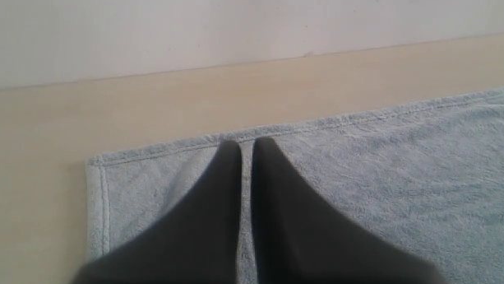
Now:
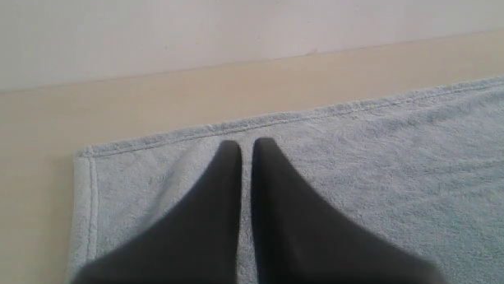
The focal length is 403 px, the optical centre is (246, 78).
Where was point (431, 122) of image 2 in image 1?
[411, 140]
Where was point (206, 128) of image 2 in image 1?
[206, 138]
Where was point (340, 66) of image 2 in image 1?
[334, 72]
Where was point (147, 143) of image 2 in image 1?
[152, 153]
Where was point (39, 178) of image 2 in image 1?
[55, 186]
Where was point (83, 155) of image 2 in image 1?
[94, 163]
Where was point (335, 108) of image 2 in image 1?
[324, 121]
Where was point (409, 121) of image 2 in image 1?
[391, 139]
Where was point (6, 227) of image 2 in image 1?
[29, 235]
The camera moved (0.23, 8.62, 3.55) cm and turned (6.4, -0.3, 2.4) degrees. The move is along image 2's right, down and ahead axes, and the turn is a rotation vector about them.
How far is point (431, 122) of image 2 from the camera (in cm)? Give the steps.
Match in image 1: (411, 140)
Lens distortion: small
With the camera's turn undone = (411, 140) rotated by (-6.4, 0.3, -2.4) degrees = (421, 180)
Shift in y = 180 - 122 = 58 px
Pixels from centre = 180 - 78 = 102 px
Depth = (focal length * move down - pixels from centre * move ahead) / shift = (403 * 8.62 - 102 * 3.55) / 58 = (3473.86 - 362.1) / 58 = 3111.76 / 58 = 53.7 cm
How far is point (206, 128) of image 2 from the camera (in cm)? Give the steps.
Match in image 1: (206, 138)
Lens distortion: small
With the camera's turn undone = (206, 138) rotated by (-6.4, 0.3, -2.4) degrees = (211, 187)
Shift in y = 187 - 128 = 59 px
Pixels from centre = 187 - 78 = 109 px
Depth = (focal length * move down - pixels from centre * move ahead) / shift = (403 * 8.62 - 109 * 3.55) / 59 = (3473.86 - 386.95) / 59 = 3086.91 / 59 = 52.3 cm
